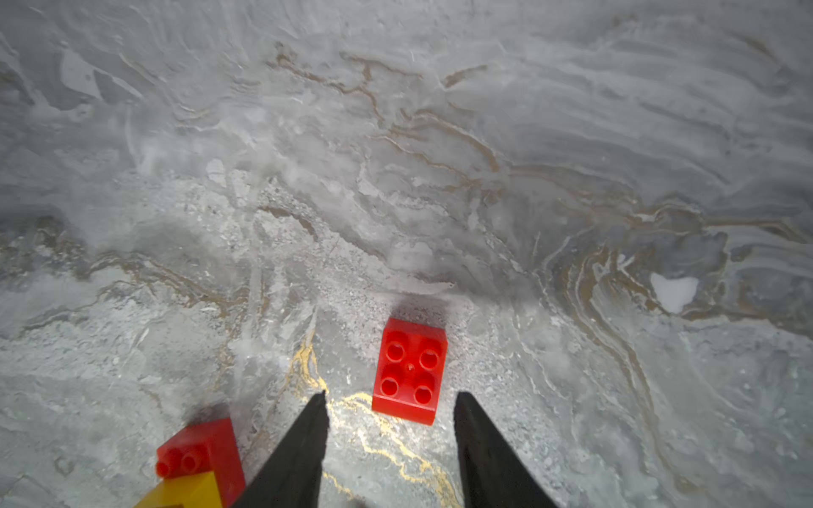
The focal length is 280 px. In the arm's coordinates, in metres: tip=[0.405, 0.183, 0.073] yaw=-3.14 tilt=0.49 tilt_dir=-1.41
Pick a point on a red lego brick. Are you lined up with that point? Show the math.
Red lego brick: pixel (413, 344)
Going straight down, the gripper lands at: (403, 362)
Offset right in the image ≈ 0.005 m
Offset up in the image ≈ 0.008 m
Image right, in the arm's axes = (cos(yaw), sin(yaw)) = (cos(-3.14), sin(-3.14)) = (-1.000, -0.002)
Image up, in the arm's axes = (-sin(yaw), cos(yaw)) = (0.002, -1.000)
Move = offset right × image right + offset up × image up = 0.005 × (-1.000, -0.002) + 0.008 × (0.002, -1.000) = (-0.005, -0.008) m
New position = tip + move = (0.405, 0.183) + (-0.005, -0.008) = (0.400, 0.175) m
Distance to move = √((-0.005)² + (-0.008)²) = 0.009 m
Lined up (within 0.02 m)? 0.009 < 0.02, so yes
